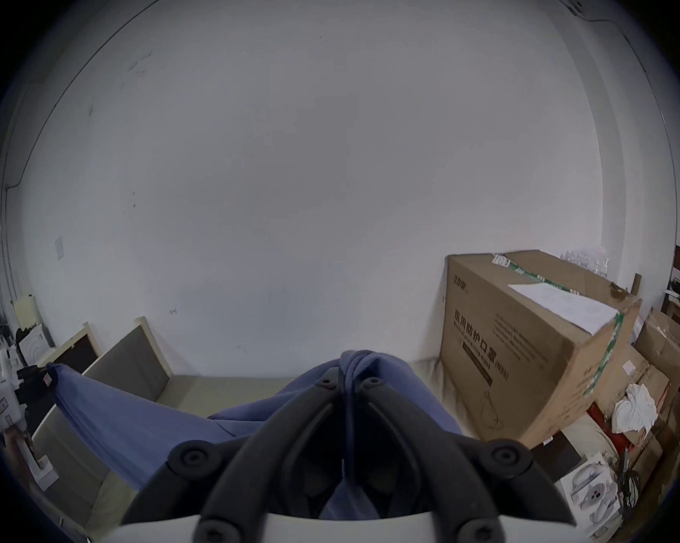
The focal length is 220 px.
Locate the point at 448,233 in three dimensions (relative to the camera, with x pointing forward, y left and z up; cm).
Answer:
(75.8, -41.4, 14.9)

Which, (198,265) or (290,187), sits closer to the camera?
(290,187)

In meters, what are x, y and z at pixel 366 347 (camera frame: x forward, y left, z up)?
(0.906, -0.117, -0.330)

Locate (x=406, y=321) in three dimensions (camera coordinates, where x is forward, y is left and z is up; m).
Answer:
(0.872, -0.282, -0.210)

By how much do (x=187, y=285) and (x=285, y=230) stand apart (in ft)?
1.729

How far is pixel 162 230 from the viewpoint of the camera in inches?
29.04

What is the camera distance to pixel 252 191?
27.97 inches

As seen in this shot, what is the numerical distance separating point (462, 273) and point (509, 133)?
67.1cm

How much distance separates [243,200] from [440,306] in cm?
88.6

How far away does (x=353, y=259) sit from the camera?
79.0 cm

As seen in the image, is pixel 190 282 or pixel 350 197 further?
pixel 190 282

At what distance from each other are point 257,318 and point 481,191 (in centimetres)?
104.9

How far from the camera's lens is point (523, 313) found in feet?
1.254

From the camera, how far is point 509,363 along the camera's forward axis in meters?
0.420

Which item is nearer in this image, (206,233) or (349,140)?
(349,140)

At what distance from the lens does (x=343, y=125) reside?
0.645m

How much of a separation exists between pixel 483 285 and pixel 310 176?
0.663 metres

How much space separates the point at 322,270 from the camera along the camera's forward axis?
2.630 ft

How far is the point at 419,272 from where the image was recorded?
2.643 ft

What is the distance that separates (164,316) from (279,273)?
0.704 meters

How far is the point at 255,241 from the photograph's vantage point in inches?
30.11
